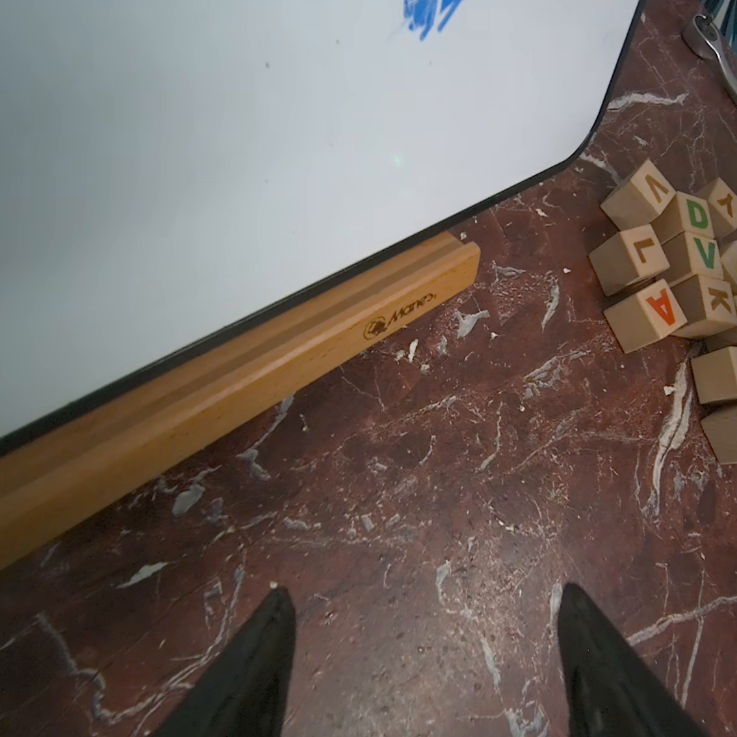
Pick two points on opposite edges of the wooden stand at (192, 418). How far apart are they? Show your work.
Physical size ~ 2.5 cm
Endpoints: (166, 374), (207, 444)
Size in the image = sqrt((207 - 166)**2 + (444 - 374)**2) = 81 px
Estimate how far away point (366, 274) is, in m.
0.174
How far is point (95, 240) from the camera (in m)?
0.104
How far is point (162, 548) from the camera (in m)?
0.169
